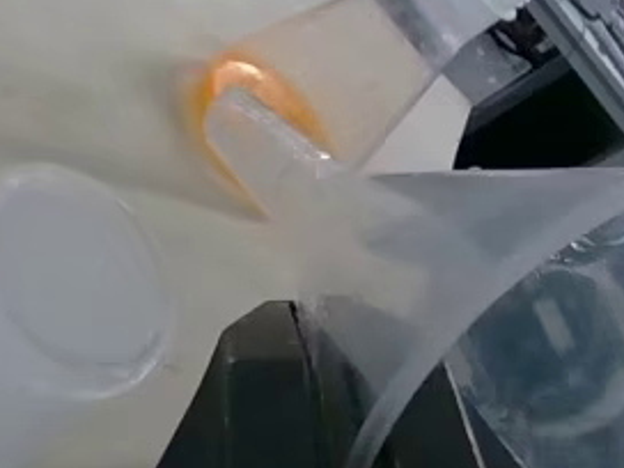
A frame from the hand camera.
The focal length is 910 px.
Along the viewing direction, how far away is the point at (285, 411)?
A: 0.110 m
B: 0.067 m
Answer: B
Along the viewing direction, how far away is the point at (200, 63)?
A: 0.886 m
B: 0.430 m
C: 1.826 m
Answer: B
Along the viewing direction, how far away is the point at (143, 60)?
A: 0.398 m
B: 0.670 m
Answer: A
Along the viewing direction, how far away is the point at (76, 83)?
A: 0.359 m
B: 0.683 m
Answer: A
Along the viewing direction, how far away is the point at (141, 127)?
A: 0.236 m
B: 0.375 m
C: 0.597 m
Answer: B
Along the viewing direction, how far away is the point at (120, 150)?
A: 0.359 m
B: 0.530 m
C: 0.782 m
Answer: A
